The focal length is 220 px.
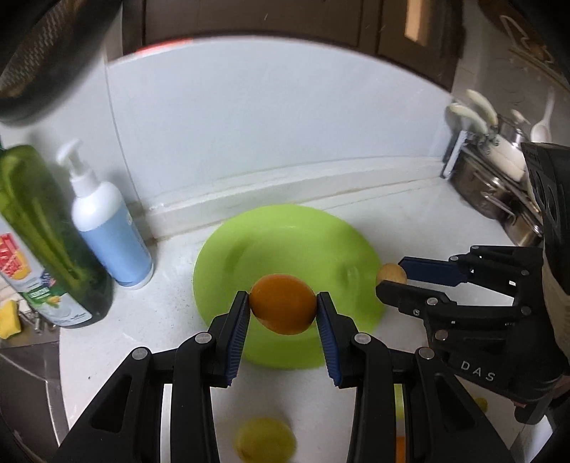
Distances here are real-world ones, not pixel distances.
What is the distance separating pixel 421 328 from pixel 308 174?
0.895 feet

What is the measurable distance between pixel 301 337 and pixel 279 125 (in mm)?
253

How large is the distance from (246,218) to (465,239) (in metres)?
0.42

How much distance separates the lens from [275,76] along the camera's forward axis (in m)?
0.20

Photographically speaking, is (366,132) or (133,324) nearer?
(133,324)

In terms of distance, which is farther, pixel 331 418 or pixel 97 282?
pixel 97 282

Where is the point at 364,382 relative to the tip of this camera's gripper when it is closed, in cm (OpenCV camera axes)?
(2.6, 0.9, -7.6)

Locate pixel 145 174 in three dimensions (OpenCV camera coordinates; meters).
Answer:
(-0.169, -0.084, 0.224)

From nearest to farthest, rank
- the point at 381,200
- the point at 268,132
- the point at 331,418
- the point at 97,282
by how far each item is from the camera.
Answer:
the point at 331,418 < the point at 97,282 < the point at 268,132 < the point at 381,200

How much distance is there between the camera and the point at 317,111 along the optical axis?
261mm

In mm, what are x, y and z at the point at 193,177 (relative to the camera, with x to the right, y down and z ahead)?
(-116, -84, 260)

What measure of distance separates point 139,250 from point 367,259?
0.887ft

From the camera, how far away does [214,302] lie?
0.21m

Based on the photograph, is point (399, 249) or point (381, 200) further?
point (381, 200)

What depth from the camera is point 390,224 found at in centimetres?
33.4

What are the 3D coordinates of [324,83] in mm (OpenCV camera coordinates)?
(56, -211, 230)

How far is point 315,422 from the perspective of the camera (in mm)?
146

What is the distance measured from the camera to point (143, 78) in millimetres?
142

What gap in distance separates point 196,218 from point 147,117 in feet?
0.51

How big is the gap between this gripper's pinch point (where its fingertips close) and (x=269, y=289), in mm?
26

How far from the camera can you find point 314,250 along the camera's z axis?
277mm

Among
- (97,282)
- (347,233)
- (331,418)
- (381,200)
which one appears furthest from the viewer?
(381,200)

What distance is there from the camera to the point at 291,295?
10.7 centimetres

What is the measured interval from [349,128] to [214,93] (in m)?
0.21

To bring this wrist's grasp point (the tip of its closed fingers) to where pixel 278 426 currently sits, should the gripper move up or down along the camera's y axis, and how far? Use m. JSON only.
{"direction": "down", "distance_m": 0.105}

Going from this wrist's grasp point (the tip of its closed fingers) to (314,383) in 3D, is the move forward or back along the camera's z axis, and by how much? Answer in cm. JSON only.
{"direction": "forward", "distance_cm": 4.4}

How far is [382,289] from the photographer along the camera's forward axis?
0.455ft
